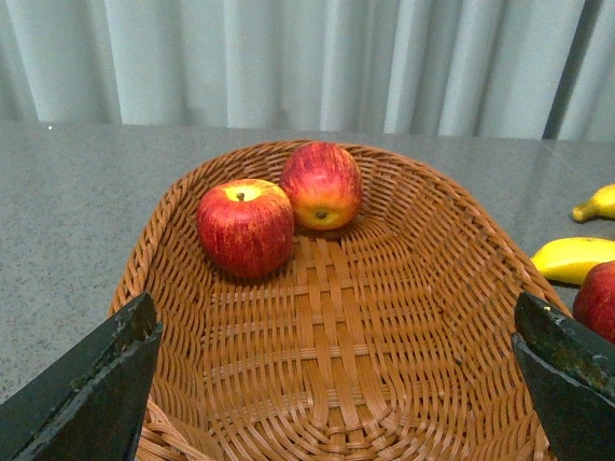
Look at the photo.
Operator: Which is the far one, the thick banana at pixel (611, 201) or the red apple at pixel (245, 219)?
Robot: thick banana
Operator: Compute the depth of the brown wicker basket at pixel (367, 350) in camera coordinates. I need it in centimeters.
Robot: 26.7
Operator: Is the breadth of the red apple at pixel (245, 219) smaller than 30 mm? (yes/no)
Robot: no
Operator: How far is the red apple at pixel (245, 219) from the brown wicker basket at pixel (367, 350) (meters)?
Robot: 0.115
